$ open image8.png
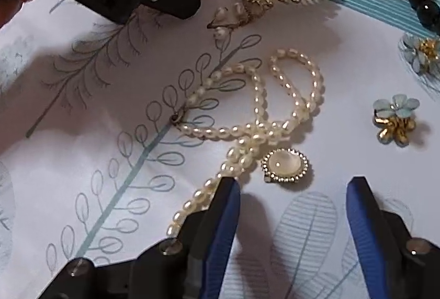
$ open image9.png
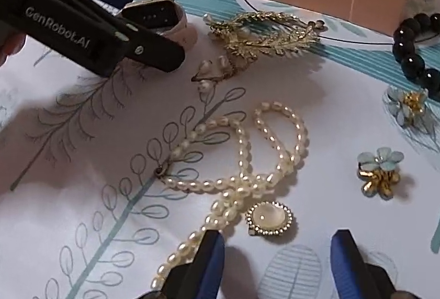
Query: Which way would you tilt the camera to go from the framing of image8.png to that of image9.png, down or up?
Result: up
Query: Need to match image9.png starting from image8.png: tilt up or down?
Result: up
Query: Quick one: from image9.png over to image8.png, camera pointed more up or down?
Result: down
